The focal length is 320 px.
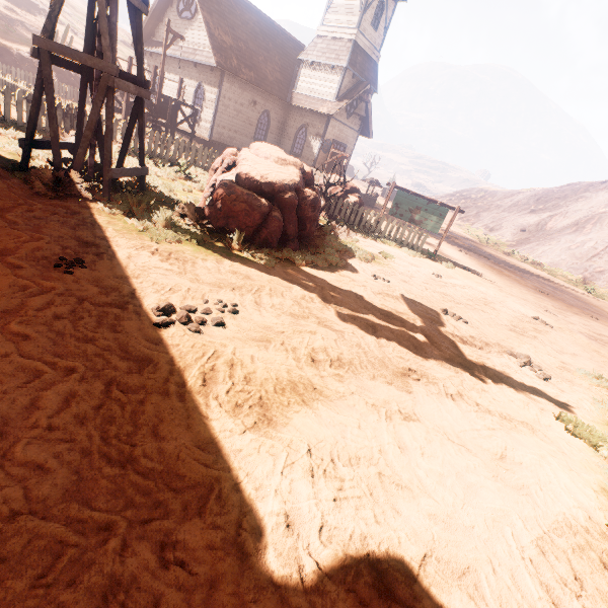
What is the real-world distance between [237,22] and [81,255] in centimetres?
2447

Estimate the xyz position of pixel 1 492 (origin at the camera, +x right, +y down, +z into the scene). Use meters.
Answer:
(-1.66, 1.03, 1.84)

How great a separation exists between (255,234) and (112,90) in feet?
12.1

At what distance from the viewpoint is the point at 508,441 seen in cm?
386

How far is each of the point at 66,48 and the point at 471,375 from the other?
895cm

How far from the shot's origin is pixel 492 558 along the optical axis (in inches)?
96.8

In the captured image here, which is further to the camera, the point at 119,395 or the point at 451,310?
the point at 451,310

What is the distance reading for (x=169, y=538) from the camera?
1.93 meters

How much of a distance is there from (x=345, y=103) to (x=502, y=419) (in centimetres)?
2248

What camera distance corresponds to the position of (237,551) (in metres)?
1.98

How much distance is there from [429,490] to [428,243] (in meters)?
17.0

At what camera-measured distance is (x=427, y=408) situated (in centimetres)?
390

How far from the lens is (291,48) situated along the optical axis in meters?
25.7

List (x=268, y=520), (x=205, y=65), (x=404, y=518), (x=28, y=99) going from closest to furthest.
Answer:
(x=268, y=520) < (x=404, y=518) < (x=28, y=99) < (x=205, y=65)

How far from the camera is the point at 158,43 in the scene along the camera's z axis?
22920mm

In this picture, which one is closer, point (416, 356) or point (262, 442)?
point (262, 442)

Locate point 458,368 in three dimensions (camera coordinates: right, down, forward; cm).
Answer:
(247, 102, 515)

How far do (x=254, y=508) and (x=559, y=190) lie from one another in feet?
220

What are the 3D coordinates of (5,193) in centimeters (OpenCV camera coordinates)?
(-469, -175, 517)

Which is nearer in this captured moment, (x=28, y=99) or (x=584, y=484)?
(x=584, y=484)

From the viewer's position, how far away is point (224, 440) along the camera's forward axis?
2.62 meters

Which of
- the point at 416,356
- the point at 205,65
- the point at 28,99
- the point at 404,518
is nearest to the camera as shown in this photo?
the point at 404,518

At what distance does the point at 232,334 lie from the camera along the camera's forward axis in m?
3.93
